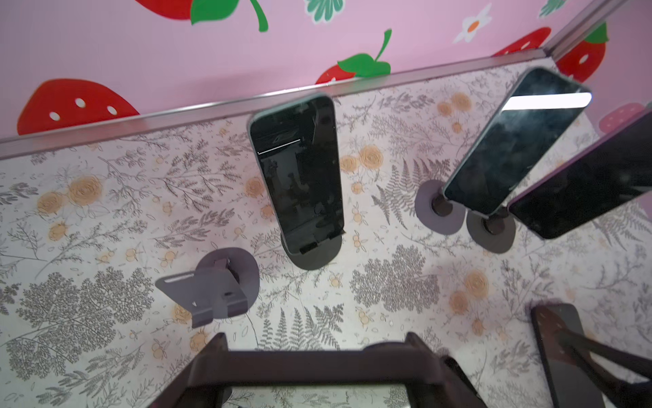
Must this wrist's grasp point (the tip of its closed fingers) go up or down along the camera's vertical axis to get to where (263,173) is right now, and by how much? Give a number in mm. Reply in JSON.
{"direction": "up", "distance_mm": 82}

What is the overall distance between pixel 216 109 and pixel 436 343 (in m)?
0.459

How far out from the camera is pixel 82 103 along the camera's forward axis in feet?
1.035

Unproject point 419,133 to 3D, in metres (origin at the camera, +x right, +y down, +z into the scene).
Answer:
(0.177, -0.129, 0.394)

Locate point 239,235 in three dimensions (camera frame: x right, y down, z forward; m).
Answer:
(-0.107, 0.028, 0.316)

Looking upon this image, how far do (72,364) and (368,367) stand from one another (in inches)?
14.70

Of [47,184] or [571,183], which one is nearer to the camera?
[571,183]

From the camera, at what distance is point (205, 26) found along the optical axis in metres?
0.278

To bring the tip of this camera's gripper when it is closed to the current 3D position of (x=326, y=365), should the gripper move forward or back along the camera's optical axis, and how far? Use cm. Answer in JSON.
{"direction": "back", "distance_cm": 3.4}

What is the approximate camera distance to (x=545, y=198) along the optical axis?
28.1cm

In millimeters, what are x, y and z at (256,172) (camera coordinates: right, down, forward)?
(-90, -58, 342)

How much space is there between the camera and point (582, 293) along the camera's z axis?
0.357 meters

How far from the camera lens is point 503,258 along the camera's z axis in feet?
1.165

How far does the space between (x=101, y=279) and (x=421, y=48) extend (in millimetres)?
590

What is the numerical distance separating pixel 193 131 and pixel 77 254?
0.685 feet

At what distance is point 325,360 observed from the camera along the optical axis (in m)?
0.061

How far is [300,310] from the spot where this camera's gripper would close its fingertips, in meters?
0.220

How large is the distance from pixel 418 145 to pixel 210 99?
35.2cm

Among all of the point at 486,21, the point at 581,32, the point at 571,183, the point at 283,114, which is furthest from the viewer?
the point at 581,32

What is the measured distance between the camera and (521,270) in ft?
1.160

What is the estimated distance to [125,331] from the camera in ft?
0.897

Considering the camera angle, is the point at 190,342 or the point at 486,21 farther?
the point at 486,21

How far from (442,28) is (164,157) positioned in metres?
0.485

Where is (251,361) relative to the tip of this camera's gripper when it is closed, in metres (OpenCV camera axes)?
(-0.016, -0.016, -0.035)

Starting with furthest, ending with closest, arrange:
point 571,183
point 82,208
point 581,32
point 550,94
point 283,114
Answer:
point 581,32
point 82,208
point 571,183
point 550,94
point 283,114

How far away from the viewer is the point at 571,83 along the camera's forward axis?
22.2 centimetres

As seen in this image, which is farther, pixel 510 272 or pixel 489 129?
pixel 510 272
